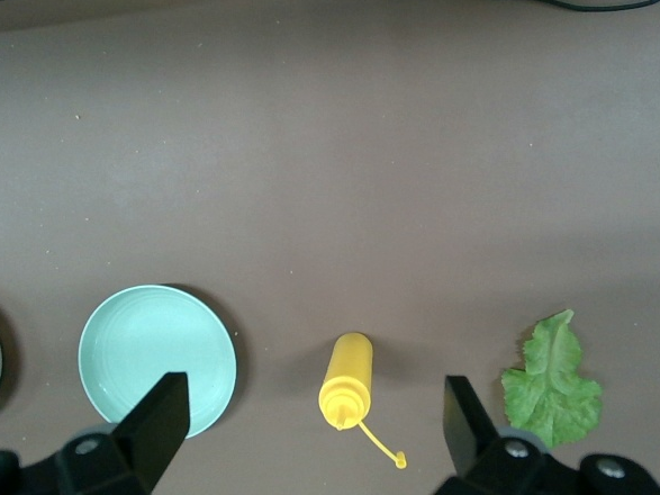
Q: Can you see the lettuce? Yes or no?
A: Yes.
